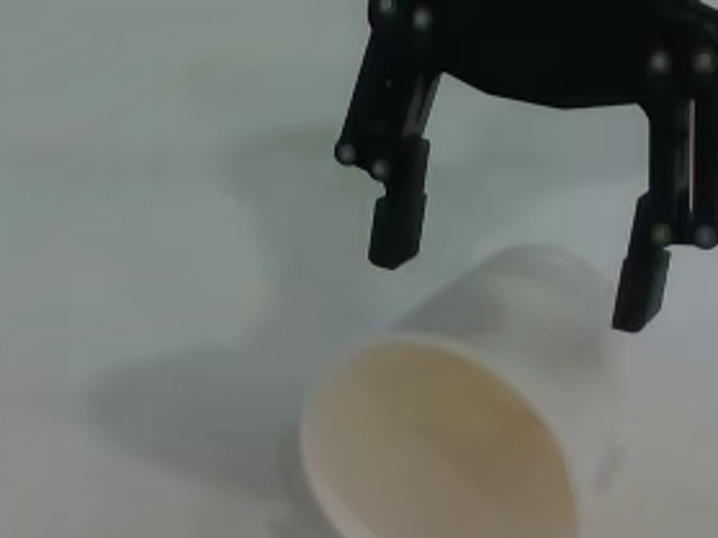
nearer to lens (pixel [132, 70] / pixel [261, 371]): pixel [261, 371]
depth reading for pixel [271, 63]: 65.4cm
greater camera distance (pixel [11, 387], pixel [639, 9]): pixel [11, 387]
